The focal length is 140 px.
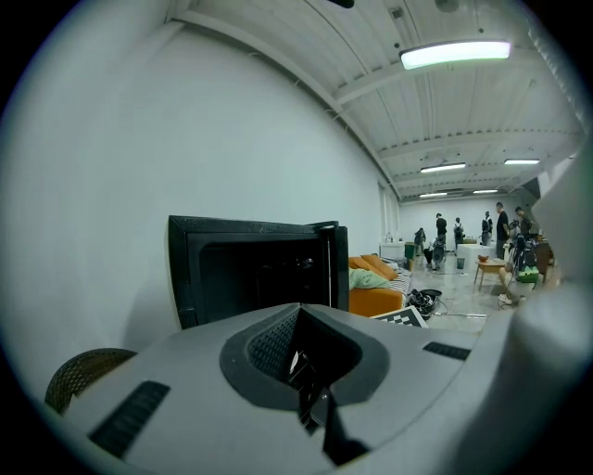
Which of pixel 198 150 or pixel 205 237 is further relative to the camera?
pixel 198 150

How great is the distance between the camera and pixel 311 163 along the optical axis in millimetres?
1208

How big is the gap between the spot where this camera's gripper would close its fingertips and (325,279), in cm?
30.4

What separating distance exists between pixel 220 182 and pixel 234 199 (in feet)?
0.396

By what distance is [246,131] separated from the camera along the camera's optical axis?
74.6cm

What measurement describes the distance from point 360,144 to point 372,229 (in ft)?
5.491

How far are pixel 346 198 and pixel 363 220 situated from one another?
673mm

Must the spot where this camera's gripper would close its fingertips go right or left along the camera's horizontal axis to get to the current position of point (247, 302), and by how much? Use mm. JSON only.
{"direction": "left", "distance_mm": 215}

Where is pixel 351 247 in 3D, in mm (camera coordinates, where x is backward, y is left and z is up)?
(-1766, -693, -148)

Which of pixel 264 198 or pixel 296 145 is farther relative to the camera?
pixel 296 145

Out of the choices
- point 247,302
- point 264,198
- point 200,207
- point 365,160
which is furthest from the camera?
point 365,160

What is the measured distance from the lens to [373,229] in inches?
100.96

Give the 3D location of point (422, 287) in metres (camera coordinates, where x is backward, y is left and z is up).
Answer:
(-2.070, -2.373, -0.979)

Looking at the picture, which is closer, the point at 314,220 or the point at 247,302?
the point at 247,302

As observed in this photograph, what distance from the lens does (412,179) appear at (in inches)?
139.22

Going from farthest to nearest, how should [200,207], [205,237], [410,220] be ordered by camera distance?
[410,220]
[200,207]
[205,237]

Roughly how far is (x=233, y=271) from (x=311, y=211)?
85.5 centimetres

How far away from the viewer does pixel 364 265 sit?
53.37 inches

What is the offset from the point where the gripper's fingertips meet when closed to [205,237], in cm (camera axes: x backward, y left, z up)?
(-4.7, 12.5, 5.2)

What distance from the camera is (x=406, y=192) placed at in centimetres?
456.9

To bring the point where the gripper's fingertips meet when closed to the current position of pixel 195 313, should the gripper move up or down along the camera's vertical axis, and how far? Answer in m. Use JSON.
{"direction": "down", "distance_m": 0.041}

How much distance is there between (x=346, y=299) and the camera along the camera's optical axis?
38.7 cm

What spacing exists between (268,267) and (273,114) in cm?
115.7

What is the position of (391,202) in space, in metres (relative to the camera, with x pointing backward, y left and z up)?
(-4.514, -3.391, 1.217)

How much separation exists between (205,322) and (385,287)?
4.426ft

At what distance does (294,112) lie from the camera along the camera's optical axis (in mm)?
1060

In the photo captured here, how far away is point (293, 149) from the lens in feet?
3.413
